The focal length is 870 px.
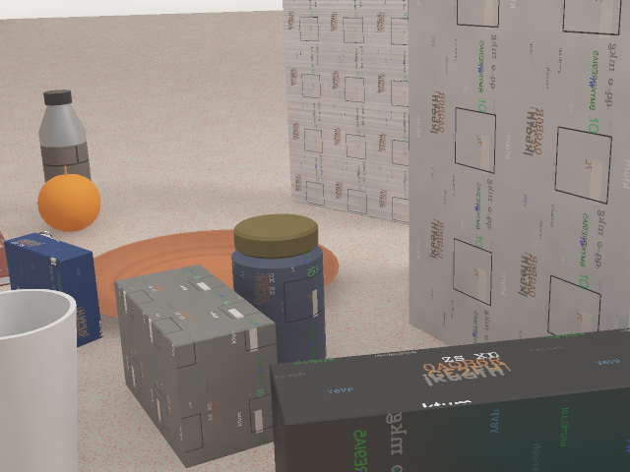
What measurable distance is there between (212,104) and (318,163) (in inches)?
32.22

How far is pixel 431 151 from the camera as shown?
60.7cm

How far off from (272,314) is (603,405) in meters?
0.230

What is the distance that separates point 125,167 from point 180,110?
487 millimetres

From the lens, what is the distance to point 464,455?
1.341 ft

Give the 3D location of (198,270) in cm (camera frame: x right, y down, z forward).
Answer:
(-7.8, 2.3, 57.9)

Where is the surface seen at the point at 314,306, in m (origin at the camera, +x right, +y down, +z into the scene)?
(0.000, 0.047, 0.580)

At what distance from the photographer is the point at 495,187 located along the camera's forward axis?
556 millimetres

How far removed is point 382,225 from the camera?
3.019 feet

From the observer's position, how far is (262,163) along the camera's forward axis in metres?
1.223

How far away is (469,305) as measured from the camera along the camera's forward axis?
1.976ft

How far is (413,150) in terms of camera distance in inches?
24.58

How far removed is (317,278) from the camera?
57.8 centimetres

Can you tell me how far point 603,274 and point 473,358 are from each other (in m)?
0.102

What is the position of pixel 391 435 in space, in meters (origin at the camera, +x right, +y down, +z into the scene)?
(0.035, 0.092, 0.399)

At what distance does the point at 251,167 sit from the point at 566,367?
32.07 inches

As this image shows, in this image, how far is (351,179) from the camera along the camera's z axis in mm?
954
